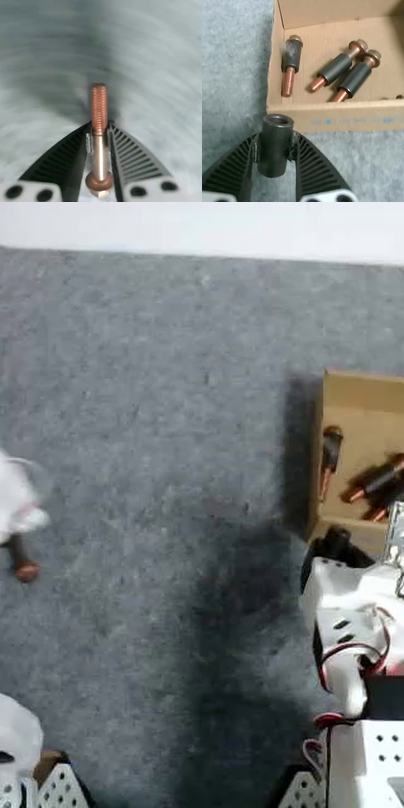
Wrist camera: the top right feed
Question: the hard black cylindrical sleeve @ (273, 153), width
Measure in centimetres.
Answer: 2.2 cm

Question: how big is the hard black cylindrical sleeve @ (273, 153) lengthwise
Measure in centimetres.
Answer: 4.1 cm

